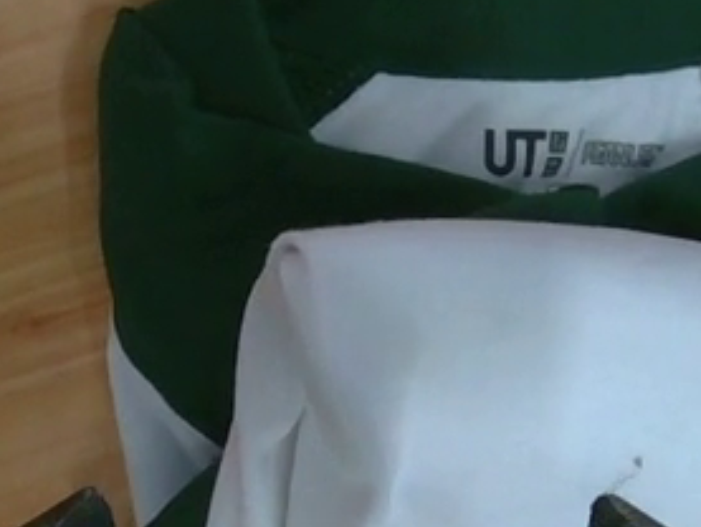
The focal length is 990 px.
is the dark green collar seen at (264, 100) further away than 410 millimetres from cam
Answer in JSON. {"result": false}
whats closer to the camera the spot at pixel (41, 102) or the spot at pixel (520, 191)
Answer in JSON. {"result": "spot at pixel (41, 102)"}
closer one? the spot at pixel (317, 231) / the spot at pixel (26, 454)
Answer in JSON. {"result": "spot at pixel (317, 231)"}
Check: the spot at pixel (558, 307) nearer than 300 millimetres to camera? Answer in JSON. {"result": true}
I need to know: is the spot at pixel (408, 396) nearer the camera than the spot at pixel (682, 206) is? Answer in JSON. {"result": true}
